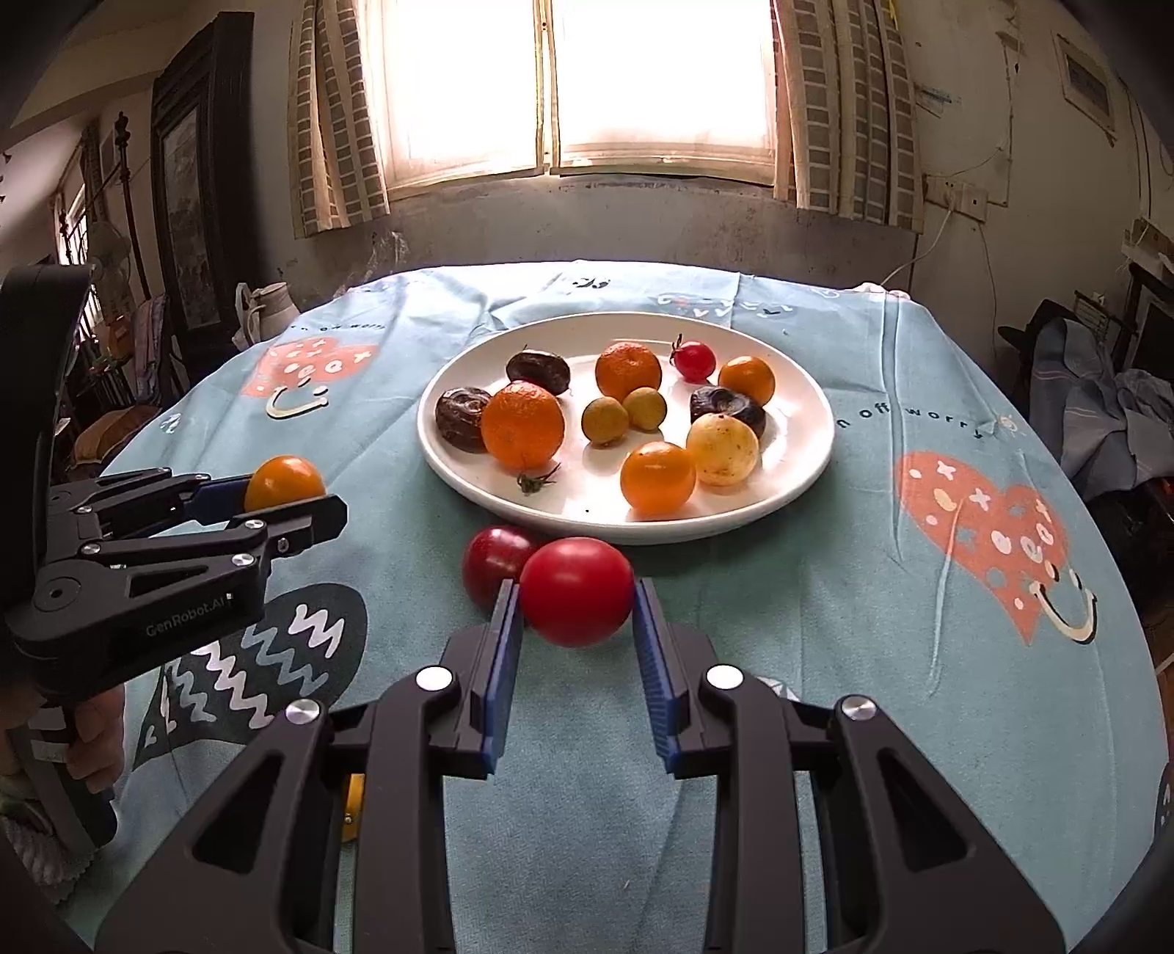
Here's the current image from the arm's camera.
Judged by actual dimensions rather than image size, the smaller of the red tomato at (577, 597) and the mandarin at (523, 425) is the red tomato.
toward the red tomato at (577, 597), the camera-relative depth direction for the mandarin: closer
The translation of the white plate at (585, 501) that puts it where the mandarin at (523, 425) is, in camera coordinates, is 32 mm left, 39 mm up and 1 mm back.
